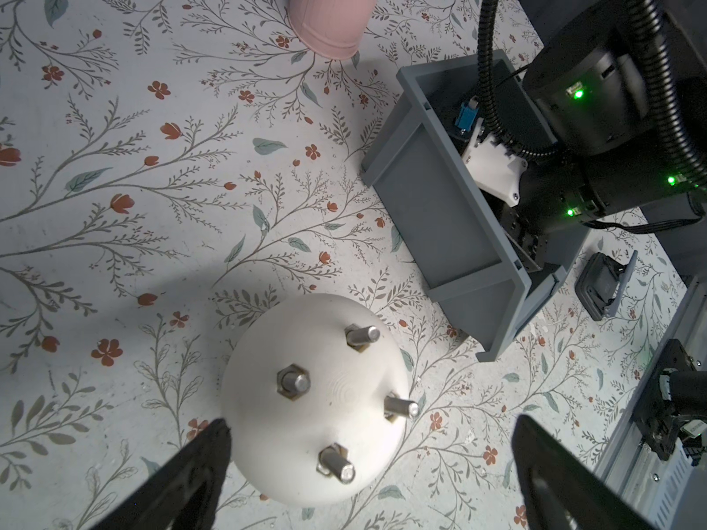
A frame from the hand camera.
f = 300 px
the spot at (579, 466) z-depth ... 7.0 cm
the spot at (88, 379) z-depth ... 20.7 cm
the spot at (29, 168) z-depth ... 22.6 cm
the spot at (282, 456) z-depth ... 14.4 cm
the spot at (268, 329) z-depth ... 16.8 cm
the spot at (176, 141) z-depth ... 27.0 cm
